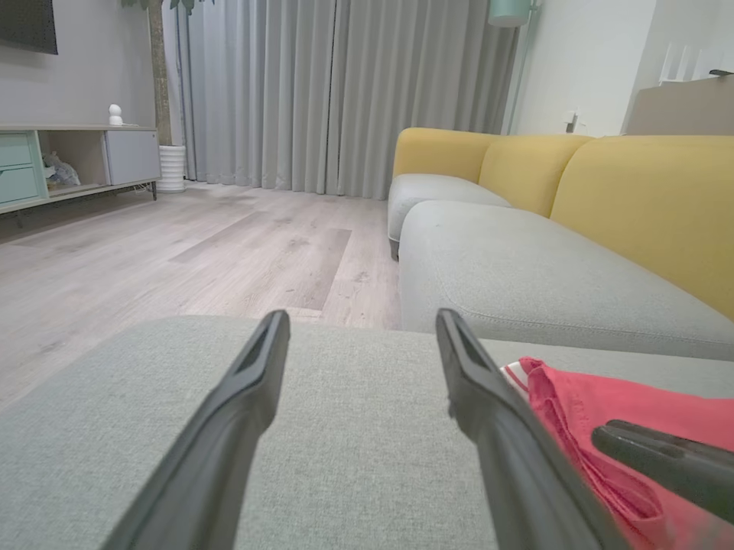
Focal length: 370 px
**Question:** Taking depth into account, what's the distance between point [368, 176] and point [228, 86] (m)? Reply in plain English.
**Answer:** approx 1.49 m

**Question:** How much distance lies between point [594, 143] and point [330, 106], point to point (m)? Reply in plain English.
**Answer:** Straight line: 2.57 m.

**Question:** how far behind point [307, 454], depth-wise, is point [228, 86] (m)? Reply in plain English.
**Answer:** Point [228, 86] is farther by 3.16 m.

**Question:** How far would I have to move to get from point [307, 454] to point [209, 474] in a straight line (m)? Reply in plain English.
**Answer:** Roughly 0.20 m in a straight line.

